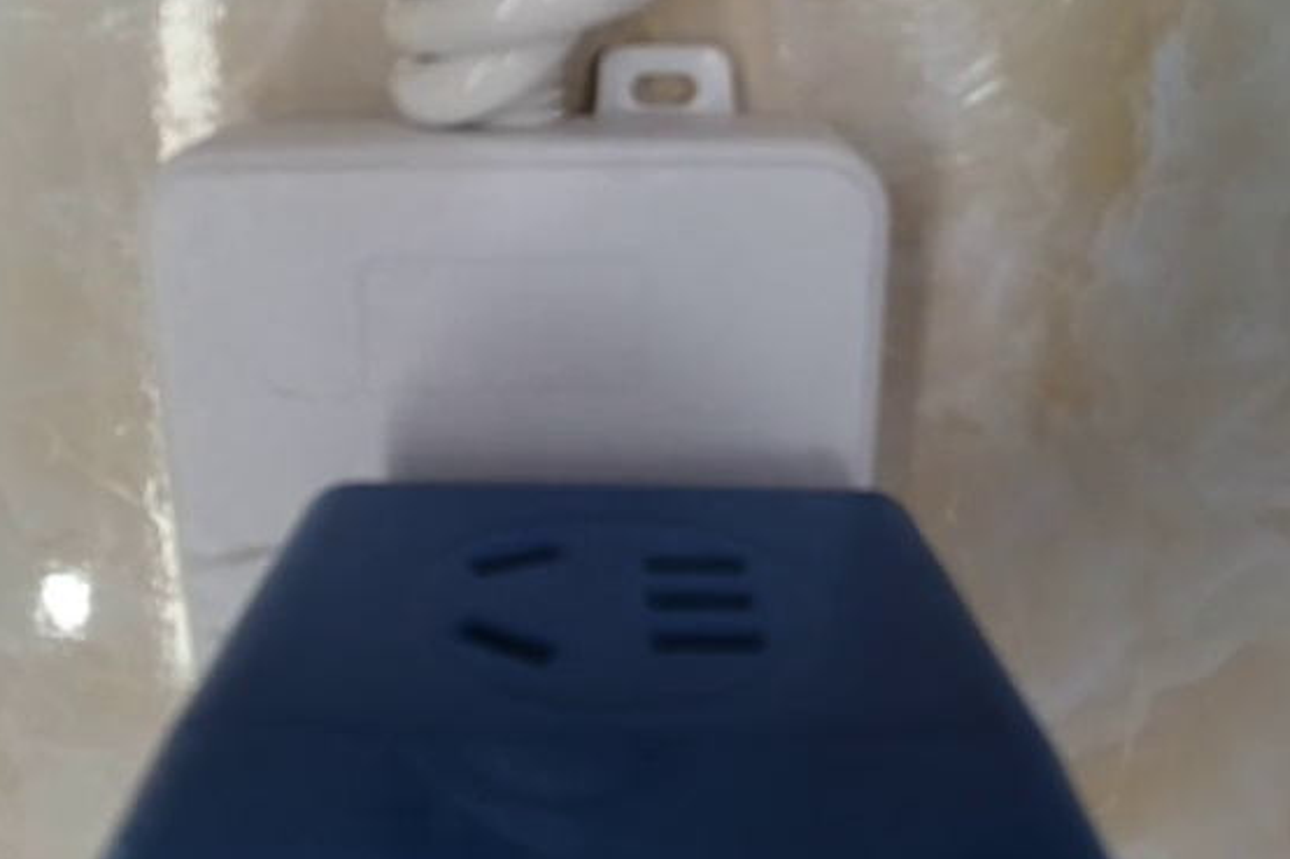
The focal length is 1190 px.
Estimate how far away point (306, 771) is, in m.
0.068
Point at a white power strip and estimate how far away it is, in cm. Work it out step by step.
Location: (518, 331)
Opposite edges: (165, 401), (884, 311)
Size in pixels = √((884 - 165)² + (401 - 311)²) = 725 px
Real size ≈ 7.6 cm
Distance from the camera = focal length · real size / size in pixels = 1190 · 7.6 / 725 = 12.5 cm
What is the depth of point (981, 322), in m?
0.148
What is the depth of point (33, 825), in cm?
17.7
